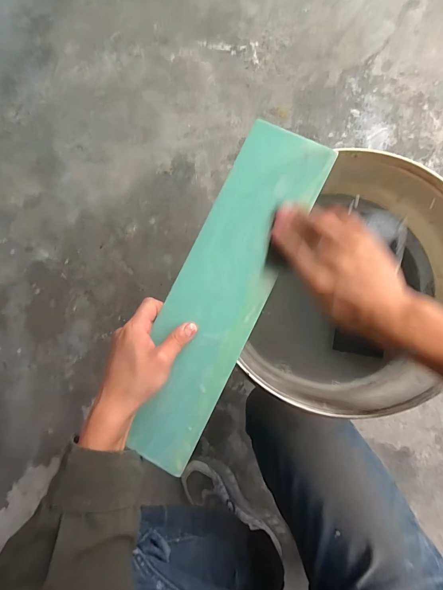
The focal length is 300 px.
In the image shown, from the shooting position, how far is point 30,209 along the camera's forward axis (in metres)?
0.811

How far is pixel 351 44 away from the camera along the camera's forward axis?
2.338 ft

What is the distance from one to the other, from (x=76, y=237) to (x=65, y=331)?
24.0 centimetres

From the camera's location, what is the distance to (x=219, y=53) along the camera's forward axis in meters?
0.757

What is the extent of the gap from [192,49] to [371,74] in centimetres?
44.4

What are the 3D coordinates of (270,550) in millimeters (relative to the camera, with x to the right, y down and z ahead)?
(87, 456, 539)

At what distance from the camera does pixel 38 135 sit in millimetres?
822

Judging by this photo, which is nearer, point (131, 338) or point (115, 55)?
point (131, 338)

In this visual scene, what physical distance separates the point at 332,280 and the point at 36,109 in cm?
93.9

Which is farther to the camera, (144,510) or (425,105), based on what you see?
(425,105)

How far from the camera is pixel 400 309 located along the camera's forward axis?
0.914 feet

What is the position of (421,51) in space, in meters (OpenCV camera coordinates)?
(0.459, -0.560, 0.693)

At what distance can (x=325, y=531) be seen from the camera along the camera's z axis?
36.6cm

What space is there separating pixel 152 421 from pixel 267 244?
237 millimetres

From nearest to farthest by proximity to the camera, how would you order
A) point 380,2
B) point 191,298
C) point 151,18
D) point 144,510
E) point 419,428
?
point 191,298 < point 144,510 < point 419,428 < point 380,2 < point 151,18

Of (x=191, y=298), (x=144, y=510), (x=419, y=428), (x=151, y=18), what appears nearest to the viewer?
(x=191, y=298)

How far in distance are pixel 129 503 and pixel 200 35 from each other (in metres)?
0.986

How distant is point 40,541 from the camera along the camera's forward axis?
0.247m

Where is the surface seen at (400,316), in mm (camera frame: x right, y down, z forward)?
(164, 20, 277)

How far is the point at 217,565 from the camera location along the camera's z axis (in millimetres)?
450

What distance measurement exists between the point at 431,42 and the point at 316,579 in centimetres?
104.2

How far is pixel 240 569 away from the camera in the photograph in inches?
18.84
